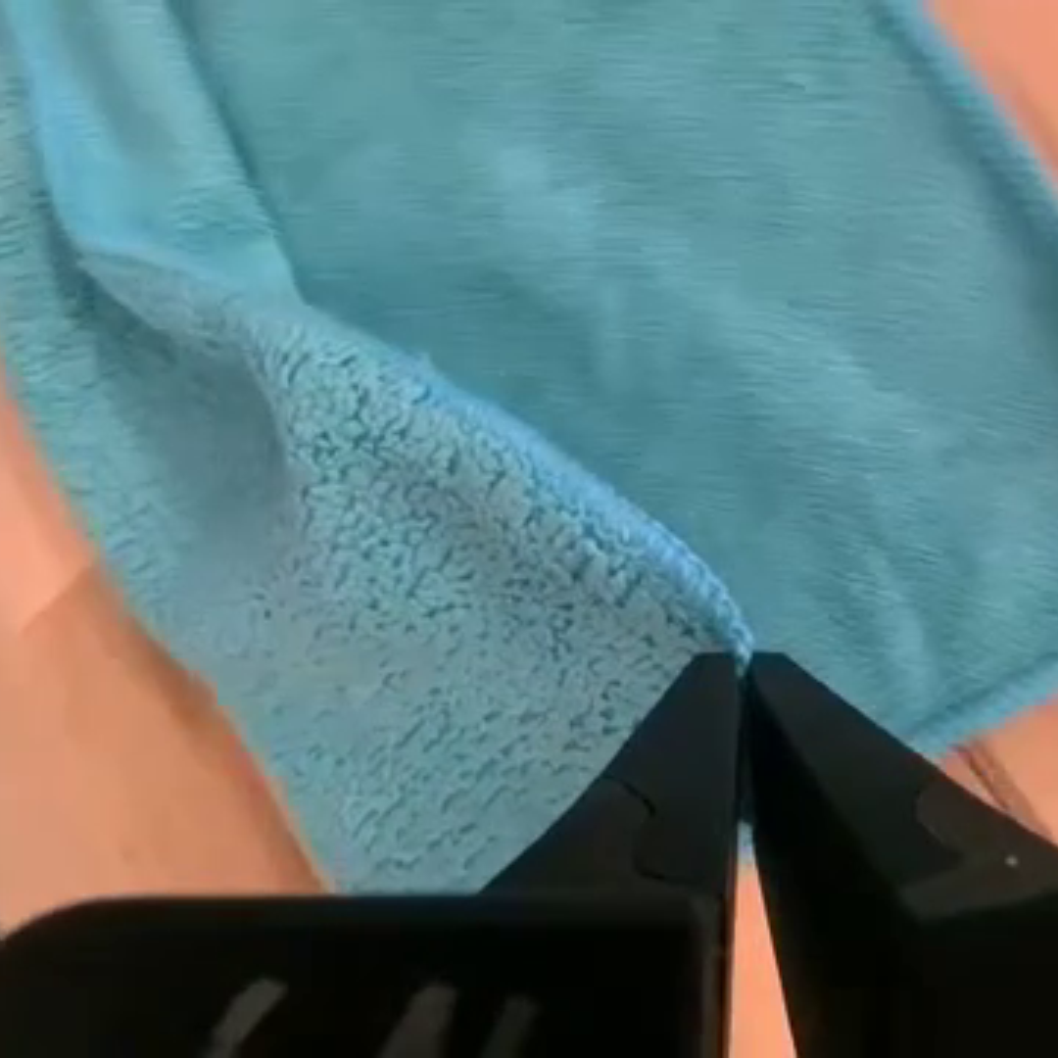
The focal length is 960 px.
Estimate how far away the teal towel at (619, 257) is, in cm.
16.9
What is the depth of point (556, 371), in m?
0.159
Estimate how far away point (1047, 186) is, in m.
0.137
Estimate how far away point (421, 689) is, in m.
0.158
